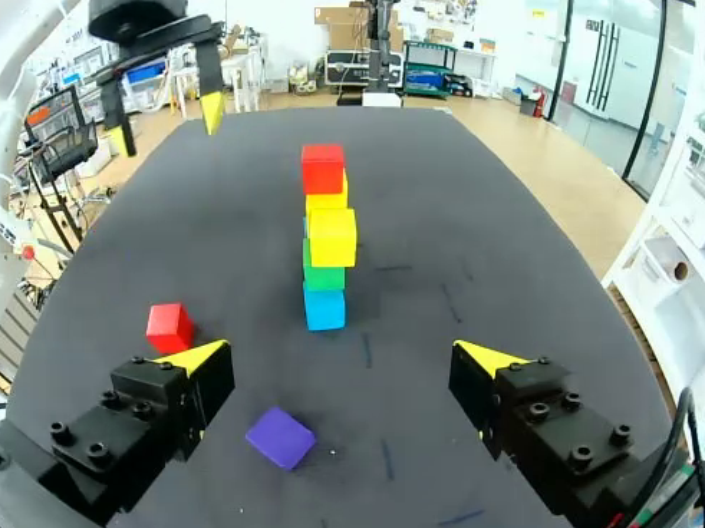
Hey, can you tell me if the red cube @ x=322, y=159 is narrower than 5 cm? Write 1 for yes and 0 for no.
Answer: 1
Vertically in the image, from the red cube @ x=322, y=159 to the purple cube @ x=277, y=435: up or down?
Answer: down
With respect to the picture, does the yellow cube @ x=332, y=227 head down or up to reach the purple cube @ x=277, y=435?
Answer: down
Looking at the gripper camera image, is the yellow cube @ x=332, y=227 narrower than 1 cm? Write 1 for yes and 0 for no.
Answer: 0
